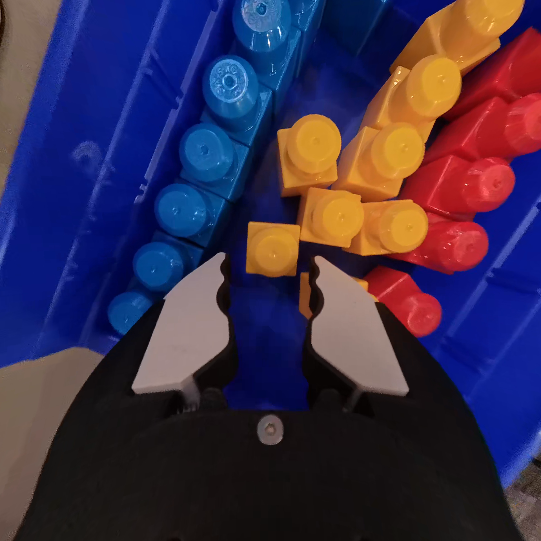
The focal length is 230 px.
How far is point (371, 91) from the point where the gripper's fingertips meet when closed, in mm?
137

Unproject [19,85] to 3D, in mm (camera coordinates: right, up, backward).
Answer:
(-172, 127, -155)

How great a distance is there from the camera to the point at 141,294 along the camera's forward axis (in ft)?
0.413

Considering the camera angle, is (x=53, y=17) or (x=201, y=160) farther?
(x=53, y=17)

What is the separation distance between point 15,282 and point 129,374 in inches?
2.42

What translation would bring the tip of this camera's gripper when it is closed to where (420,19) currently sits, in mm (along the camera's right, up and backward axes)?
(98, 157, -3)

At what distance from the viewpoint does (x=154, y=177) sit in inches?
4.72

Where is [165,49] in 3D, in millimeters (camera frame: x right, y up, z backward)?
(-43, 90, -92)

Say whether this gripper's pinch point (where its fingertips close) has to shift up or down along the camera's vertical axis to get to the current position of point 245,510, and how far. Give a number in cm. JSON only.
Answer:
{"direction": "down", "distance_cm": 4.9}

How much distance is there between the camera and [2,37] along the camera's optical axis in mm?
150

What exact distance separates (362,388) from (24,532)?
0.241 ft

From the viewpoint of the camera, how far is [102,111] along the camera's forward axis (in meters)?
0.082

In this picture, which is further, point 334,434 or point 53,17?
point 53,17

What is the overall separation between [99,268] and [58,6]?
0.590 feet

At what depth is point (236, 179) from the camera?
130mm

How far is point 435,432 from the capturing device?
5.4cm

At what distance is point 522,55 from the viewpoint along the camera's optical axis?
0.117m

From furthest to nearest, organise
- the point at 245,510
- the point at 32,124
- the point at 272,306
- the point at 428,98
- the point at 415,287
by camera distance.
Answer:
the point at 272,306
the point at 415,287
the point at 428,98
the point at 32,124
the point at 245,510

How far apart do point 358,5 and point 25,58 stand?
0.215 metres

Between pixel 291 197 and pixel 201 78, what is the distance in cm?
8.6

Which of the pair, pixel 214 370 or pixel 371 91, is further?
pixel 371 91

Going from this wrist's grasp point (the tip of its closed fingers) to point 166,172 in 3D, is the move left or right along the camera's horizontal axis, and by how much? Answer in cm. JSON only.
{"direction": "left", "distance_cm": 5.8}

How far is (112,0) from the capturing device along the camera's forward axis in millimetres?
69

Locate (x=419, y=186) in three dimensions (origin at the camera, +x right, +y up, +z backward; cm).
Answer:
(9.7, 5.5, -14.9)

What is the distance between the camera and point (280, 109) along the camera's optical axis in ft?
0.523

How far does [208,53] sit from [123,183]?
0.076 meters

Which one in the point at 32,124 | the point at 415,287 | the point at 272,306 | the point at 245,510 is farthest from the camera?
the point at 272,306
